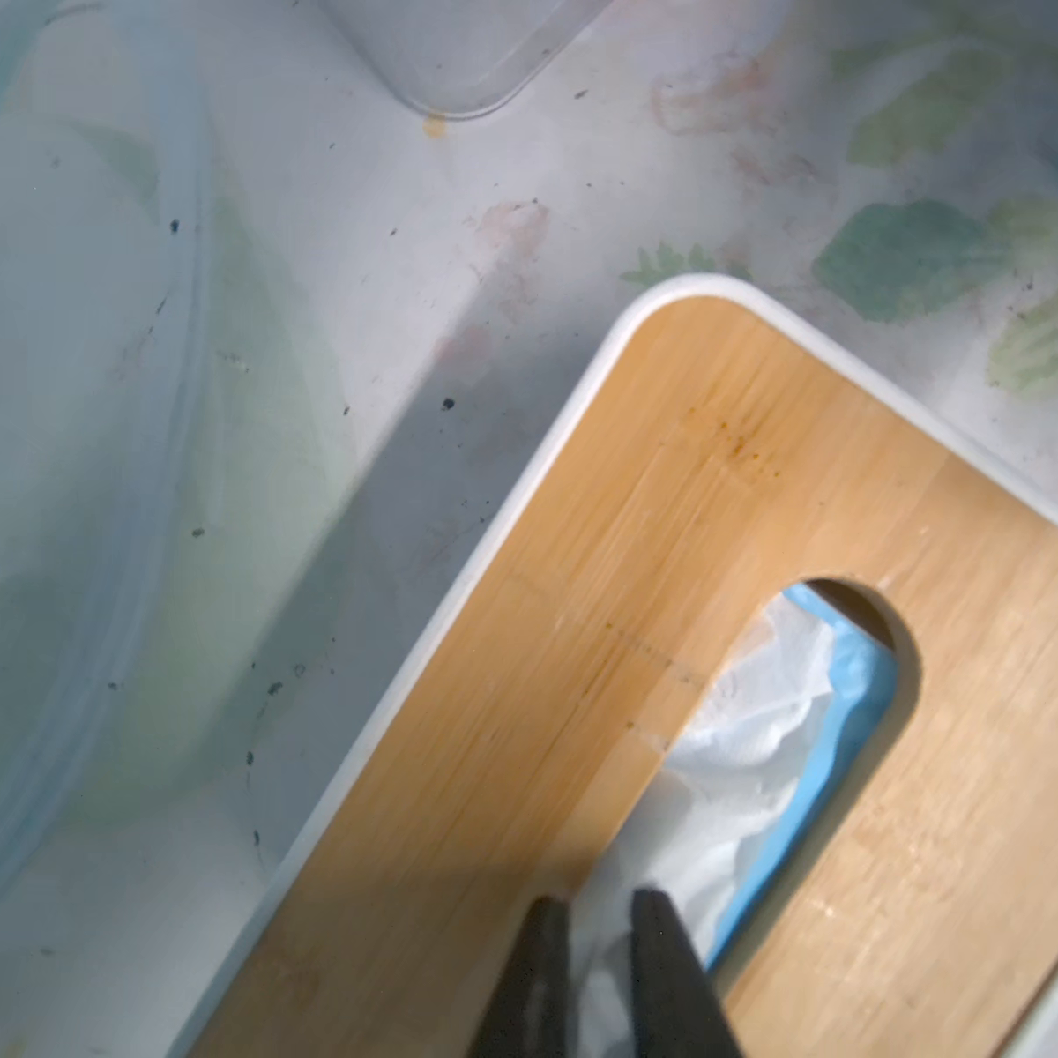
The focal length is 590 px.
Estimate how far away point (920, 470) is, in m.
0.099
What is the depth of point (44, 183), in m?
0.169
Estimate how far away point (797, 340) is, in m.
0.098
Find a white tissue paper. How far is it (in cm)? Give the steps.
Location: (717, 799)
Edge pixels: (640, 799), (749, 868)
Size in the image = √((749 − 640)² + (868 − 799)²) = 129 px
Physical size ≈ 2.2 cm
Depth = focal length × physical size / size in the image = 590 × 2.2 / 129 = 10.1 cm
